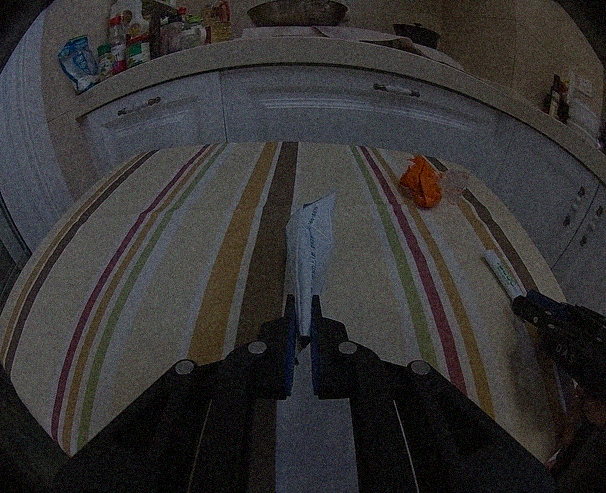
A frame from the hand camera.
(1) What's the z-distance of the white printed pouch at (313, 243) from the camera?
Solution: About 14.3 centimeters.
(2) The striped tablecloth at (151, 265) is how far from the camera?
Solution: Approximately 18.6 centimeters.
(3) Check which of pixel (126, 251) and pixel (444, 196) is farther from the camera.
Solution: Pixel (444, 196) is the more distant one.
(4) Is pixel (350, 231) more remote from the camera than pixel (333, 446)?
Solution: yes
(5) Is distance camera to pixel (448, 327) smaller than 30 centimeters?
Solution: yes
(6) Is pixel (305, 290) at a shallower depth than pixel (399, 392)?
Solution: no
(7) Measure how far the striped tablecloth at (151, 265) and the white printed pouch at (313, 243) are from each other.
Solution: ~15.5 centimeters
